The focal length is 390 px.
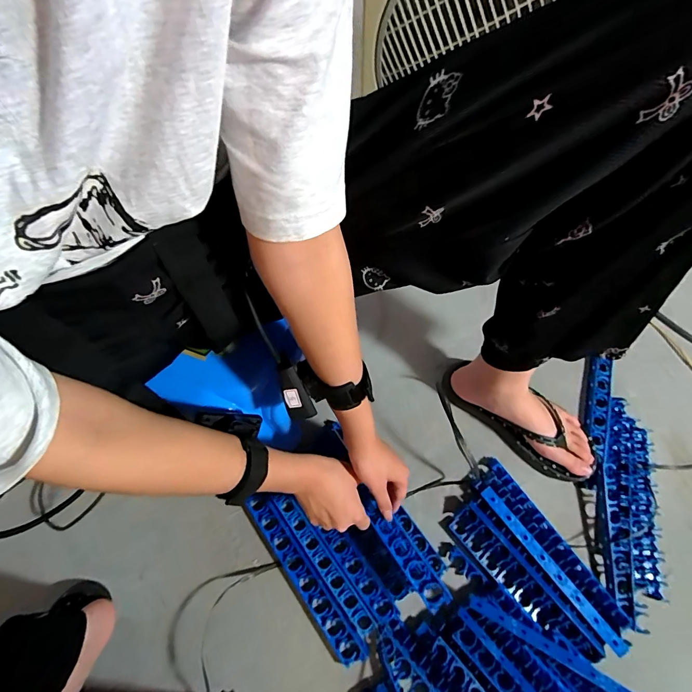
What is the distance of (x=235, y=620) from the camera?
20.97 inches

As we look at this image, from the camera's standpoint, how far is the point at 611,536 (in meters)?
0.548

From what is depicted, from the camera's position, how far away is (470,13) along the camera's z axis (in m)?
0.472

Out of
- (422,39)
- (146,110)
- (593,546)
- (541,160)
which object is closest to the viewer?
(146,110)

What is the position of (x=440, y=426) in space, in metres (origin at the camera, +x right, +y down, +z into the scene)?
(0.149, 0.127, 0.618)

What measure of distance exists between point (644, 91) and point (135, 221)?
295mm

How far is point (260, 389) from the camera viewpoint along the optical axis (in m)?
0.460

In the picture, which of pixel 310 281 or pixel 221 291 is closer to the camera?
pixel 310 281

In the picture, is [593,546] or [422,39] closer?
[422,39]

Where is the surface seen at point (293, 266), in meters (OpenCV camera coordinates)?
(-0.040, -0.060, 0.295)

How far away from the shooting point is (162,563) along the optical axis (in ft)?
1.850

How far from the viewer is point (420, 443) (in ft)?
2.009

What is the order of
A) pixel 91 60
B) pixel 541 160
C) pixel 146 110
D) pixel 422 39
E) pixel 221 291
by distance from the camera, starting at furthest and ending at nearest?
1. pixel 422 39
2. pixel 221 291
3. pixel 541 160
4. pixel 146 110
5. pixel 91 60

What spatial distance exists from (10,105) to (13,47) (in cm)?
2.3

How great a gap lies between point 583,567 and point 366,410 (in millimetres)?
405

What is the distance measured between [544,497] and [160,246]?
616 mm

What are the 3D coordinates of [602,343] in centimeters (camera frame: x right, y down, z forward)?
(26.5, -0.3, 40.4)

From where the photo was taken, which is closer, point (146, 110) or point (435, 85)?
point (146, 110)

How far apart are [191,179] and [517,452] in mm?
573

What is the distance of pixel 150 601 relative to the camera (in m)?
0.544

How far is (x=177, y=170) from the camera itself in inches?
8.46

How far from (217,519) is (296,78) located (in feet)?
1.878

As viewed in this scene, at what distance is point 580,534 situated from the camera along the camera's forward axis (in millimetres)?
579
